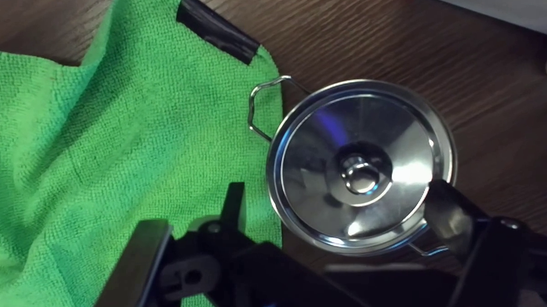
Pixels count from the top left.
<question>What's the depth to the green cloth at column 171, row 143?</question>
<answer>0.207 m.</answer>
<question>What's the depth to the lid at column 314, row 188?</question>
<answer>0.197 m.</answer>
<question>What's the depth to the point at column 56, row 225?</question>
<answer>0.204 m.</answer>
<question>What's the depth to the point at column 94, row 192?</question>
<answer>0.204 m.</answer>
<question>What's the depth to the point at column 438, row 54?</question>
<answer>0.195 m.</answer>
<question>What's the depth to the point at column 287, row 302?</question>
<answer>0.077 m.</answer>
